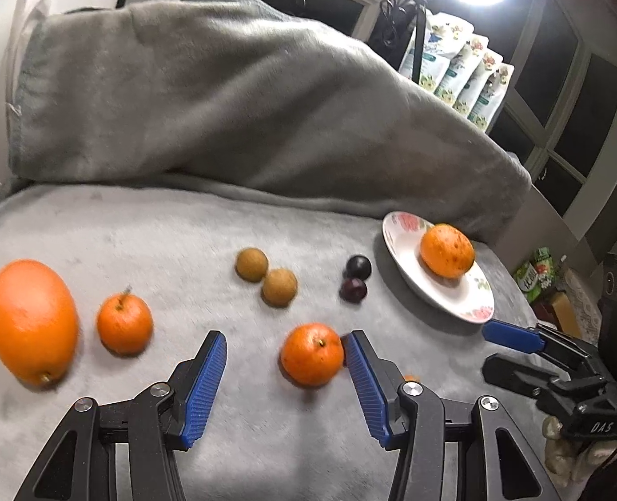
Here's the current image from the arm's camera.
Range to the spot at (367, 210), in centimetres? 37.6 cm.
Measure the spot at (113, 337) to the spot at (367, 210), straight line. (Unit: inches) ~13.3 in
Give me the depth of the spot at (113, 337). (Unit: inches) 4.7 in or so.
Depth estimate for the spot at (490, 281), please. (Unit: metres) It's about 0.390 m away.
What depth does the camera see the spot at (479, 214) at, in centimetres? Around 44.7 cm.
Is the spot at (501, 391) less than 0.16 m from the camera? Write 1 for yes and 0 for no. 0
